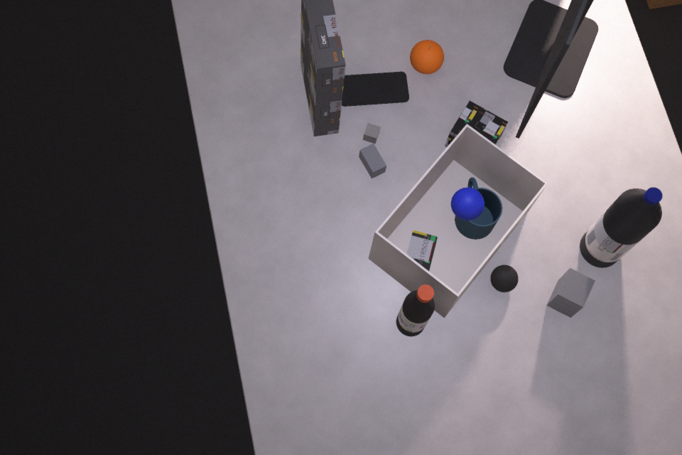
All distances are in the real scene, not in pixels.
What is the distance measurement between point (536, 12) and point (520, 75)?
0.562ft

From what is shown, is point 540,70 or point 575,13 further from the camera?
point 540,70

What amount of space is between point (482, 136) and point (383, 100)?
29.1cm

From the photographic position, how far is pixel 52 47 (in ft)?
9.073

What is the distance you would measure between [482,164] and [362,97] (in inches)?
12.27

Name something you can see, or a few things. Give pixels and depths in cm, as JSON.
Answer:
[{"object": "box", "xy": [322, 65], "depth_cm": 171.3}, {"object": "mug", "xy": [486, 218], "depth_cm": 194.3}]

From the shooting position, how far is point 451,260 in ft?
6.275

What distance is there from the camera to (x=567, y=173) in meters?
1.994

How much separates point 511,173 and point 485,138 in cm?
9.5

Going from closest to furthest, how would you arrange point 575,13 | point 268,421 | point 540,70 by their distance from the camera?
point 575,13 < point 268,421 < point 540,70

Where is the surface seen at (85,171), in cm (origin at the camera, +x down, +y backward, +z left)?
(-16.1, -263.8, 73.9)

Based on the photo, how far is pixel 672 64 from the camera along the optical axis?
9.345ft

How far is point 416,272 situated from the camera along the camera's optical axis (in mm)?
1768

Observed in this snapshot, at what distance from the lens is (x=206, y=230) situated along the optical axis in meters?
2.596

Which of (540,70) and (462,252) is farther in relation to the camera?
(540,70)

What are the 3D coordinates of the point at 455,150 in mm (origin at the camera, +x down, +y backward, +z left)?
(-162, -1916, -241)

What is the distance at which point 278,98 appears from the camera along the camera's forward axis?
2.022 meters

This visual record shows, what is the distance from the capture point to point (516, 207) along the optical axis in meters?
1.959
